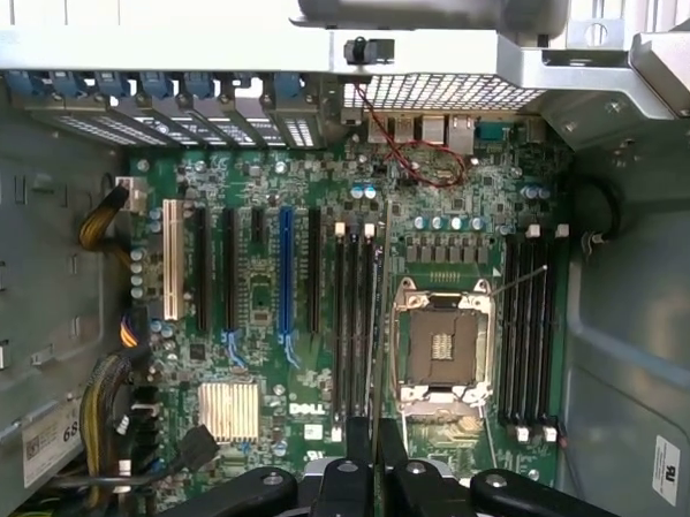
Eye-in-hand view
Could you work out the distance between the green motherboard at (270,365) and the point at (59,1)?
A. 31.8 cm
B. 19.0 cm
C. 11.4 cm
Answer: A
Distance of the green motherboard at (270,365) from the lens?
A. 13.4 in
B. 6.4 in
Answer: A
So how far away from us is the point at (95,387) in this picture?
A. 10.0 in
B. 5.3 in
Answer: A
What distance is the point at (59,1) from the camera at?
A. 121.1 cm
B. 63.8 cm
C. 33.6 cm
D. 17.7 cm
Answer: C
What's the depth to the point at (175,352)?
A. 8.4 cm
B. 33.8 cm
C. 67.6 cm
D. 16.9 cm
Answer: B
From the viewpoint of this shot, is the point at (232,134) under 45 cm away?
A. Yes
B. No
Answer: A
